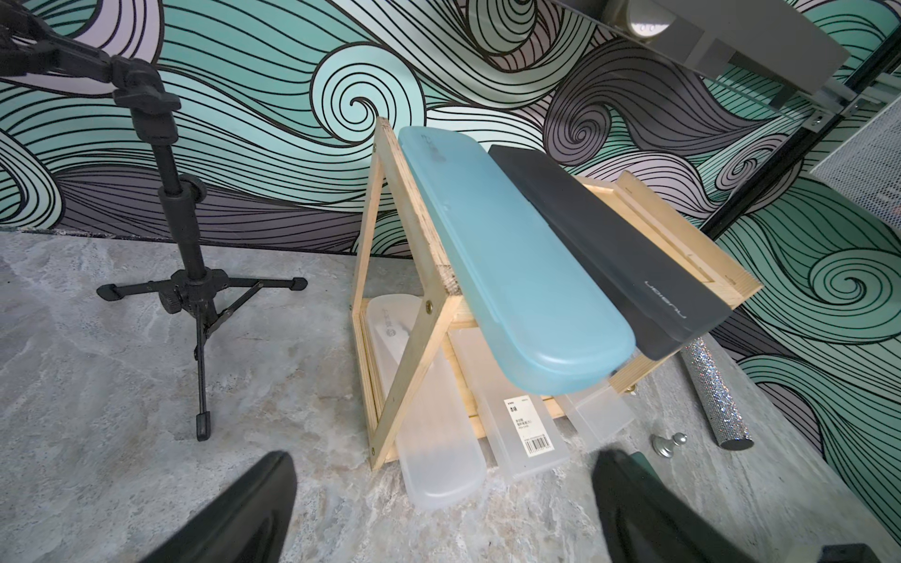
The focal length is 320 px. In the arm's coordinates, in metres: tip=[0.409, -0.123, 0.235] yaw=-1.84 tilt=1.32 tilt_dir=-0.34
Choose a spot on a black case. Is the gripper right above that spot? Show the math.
Black case: pixel (671, 309)
Where the gripper would land: below the image
Error right in the image ~ 0.145 m
Error up in the image ~ 0.099 m
Image right, in the arm's axes = (cos(yaw), sin(yaw)) = (cos(-1.84), sin(-1.84)) = (-0.266, -0.964)
Image up, in the arm's axes = (-sin(yaw), cos(yaw)) = (0.964, -0.266)
Move = error right * image right + error up * image up = 0.145 * (-0.266, -0.964) + 0.099 * (0.964, -0.266) = (0.057, -0.166) m
Target = tip + move = (0.409, -0.123) + (0.057, -0.166) = (0.466, -0.289) m
Length of the move = sqrt(0.057**2 + (-0.166)**2) = 0.176 m
Lined up (within 0.02 m)? 0.176 >= 0.02, so no
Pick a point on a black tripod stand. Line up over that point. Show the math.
Black tripod stand: pixel (129, 73)
Where the gripper would land: below the image
Error right in the image ~ -0.184 m
Error up in the image ~ 0.165 m
Image right, in the arm's axes = (cos(yaw), sin(yaw)) = (cos(-1.84), sin(-1.84)) = (-0.266, -0.964)
Image up, in the arm's axes = (-sin(yaw), cos(yaw)) = (0.964, -0.266)
Move = error right * image right + error up * image up = -0.184 * (-0.266, -0.964) + 0.165 * (0.964, -0.266) = (0.208, 0.133) m
Target = tip + move = (0.409, -0.123) + (0.208, 0.133) = (0.617, 0.010) m
Length of the move = sqrt(0.208**2 + 0.133**2) = 0.247 m
Lined up before the move (within 0.02 m)? 0.247 >= 0.02, so no
